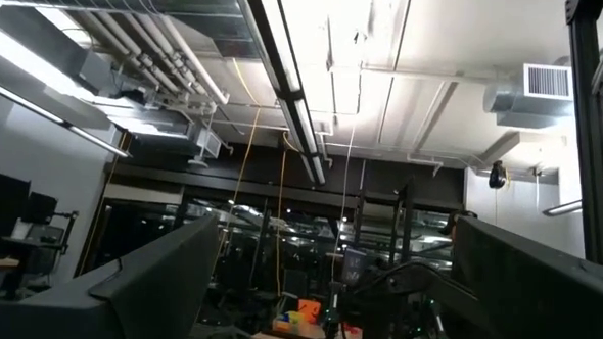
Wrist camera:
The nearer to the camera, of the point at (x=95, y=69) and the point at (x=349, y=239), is the point at (x=95, y=69).
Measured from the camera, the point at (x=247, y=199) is 5.04 meters away.
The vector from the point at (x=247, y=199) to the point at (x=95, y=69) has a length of 2.52 meters.
